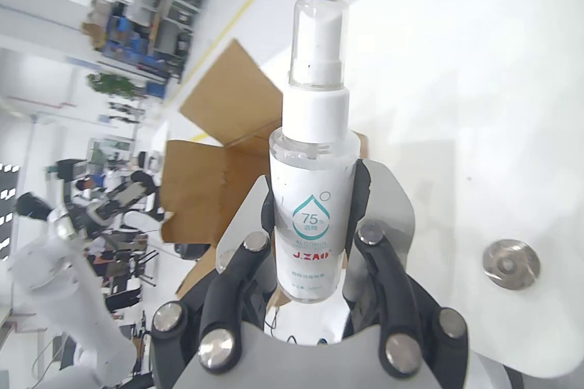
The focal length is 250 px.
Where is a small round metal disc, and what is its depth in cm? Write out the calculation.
Location: (511, 264)
Edge pixels: (511, 239), (511, 290)
Span in pixels = 290 - 239 = 51 px
True span ≈ 5.6 cm
Distance from the camera = focal length · true span / span in pixels = 250 · 5.6 / 51 = 27.5 cm
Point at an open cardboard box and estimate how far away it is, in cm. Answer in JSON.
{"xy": [213, 186], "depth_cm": 57.1}
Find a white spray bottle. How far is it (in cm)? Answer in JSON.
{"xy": [312, 161], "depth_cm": 9.4}
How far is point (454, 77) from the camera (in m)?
0.342
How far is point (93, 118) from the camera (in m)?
5.952
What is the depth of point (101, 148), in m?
6.005
